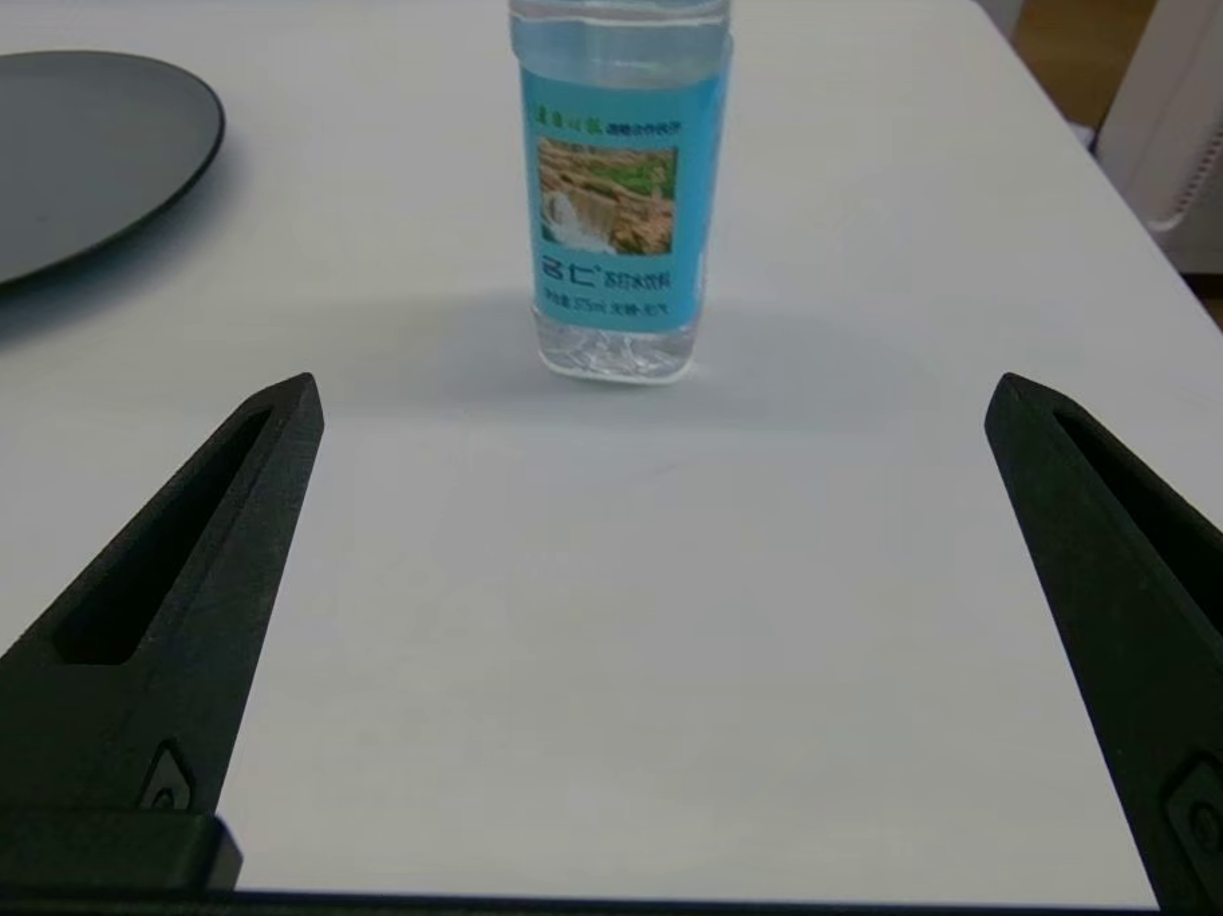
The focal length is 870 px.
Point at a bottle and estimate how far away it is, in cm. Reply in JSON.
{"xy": [619, 14], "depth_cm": 20.8}
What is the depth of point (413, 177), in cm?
39.2
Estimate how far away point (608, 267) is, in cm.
25.6
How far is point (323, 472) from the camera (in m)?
0.263
